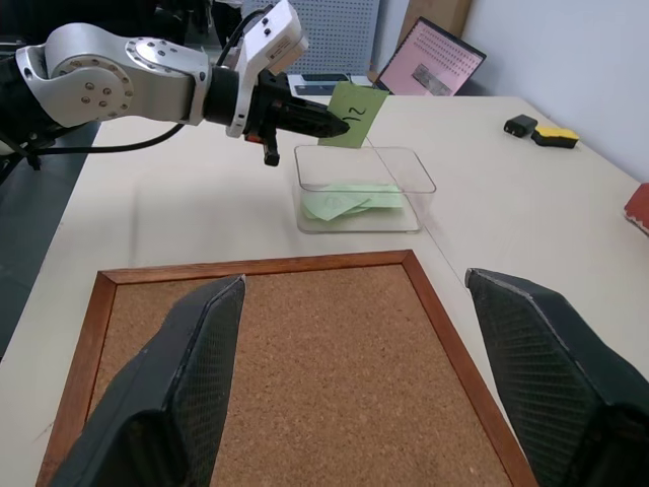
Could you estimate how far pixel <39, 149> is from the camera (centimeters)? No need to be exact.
31 cm
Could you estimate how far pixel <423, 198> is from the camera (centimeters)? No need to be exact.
43 cm
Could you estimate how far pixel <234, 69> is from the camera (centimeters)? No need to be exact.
34 cm
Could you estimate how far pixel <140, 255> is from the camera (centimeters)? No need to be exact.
37 cm
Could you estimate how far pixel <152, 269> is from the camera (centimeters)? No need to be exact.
35 cm
